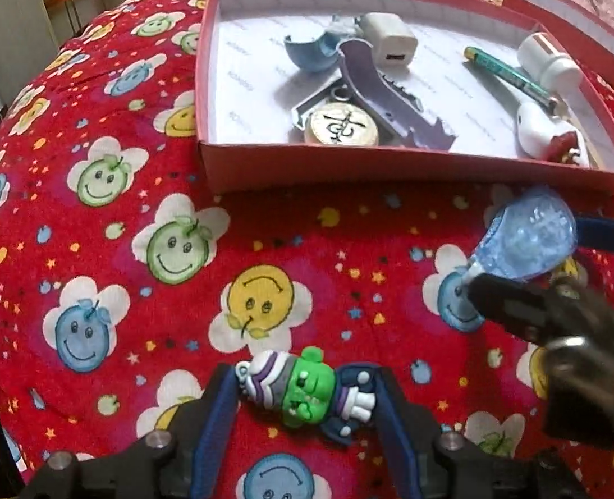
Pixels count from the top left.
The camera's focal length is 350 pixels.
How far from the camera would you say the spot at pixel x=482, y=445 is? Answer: 11.1 centimeters
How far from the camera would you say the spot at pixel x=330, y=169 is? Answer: 13.7 centimeters
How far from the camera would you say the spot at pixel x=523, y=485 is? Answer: 5.6 centimeters
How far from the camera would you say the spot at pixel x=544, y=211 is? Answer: 14.5 centimeters
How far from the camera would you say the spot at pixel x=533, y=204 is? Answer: 14.5 centimeters
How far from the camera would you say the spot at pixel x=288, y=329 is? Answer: 12.8 centimeters
